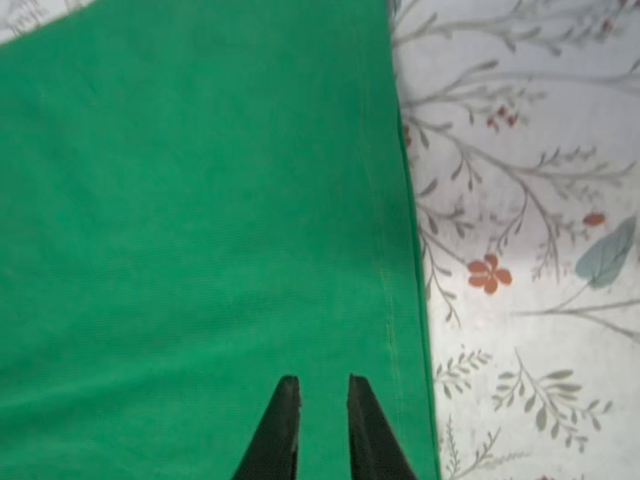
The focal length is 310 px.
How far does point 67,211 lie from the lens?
185 millimetres

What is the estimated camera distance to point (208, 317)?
0.18 m

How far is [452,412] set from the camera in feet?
0.53

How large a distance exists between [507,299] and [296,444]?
0.12 m

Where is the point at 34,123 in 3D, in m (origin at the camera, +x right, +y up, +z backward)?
(-0.173, 0.067, -0.183)

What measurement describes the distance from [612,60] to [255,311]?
0.20 metres

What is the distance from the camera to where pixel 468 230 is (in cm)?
14.6

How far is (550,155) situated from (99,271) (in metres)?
0.25

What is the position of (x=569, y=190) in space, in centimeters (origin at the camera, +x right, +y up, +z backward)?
(11.3, 2.1, -13.4)

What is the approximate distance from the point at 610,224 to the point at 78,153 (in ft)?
0.92

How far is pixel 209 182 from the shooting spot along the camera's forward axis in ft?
0.55

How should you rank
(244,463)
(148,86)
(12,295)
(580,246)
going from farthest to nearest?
1. (12,295)
2. (148,86)
3. (580,246)
4. (244,463)

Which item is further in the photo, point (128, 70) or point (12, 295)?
point (12, 295)

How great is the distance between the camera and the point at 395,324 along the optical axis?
0.524 feet

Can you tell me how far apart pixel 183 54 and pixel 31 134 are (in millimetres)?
110

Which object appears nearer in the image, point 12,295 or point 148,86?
point 148,86

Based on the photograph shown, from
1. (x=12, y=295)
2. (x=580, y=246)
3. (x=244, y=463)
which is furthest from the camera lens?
(x=12, y=295)

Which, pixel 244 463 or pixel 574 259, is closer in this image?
pixel 244 463

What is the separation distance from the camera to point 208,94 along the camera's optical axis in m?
0.16

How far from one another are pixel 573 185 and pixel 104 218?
246mm

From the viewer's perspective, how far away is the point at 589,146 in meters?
0.13

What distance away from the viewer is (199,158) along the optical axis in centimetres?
16.7

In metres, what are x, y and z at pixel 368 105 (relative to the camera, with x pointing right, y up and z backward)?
(0.024, 0.062, -0.147)
